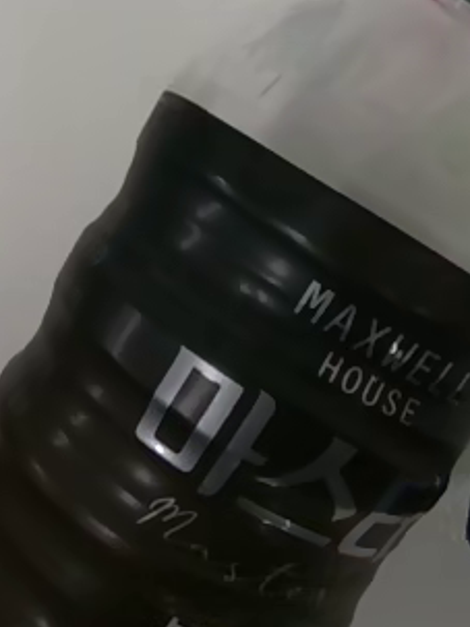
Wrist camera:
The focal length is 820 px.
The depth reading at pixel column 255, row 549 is 10.5 centimetres.
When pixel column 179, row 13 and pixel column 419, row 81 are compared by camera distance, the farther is pixel column 179, row 13.
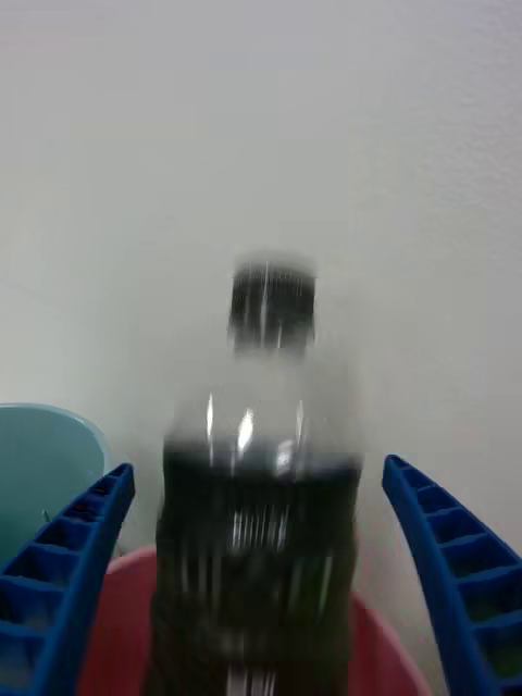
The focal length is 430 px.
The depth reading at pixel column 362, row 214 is 23.2 centimetres.
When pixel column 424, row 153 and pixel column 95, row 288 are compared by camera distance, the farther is pixel column 95, row 288.
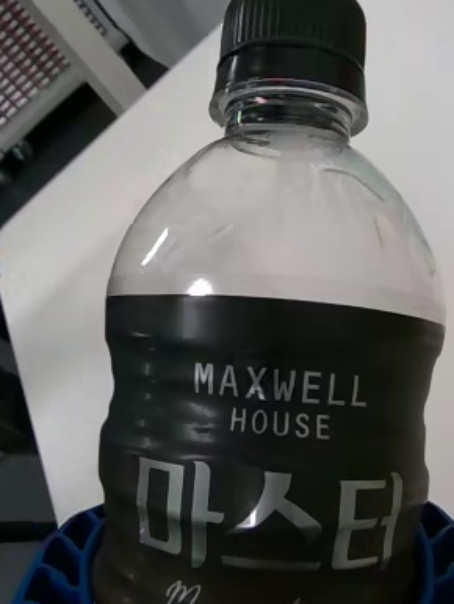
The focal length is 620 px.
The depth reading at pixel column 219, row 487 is 9.1 centimetres.
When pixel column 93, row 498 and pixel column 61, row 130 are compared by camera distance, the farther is pixel column 61, row 130.
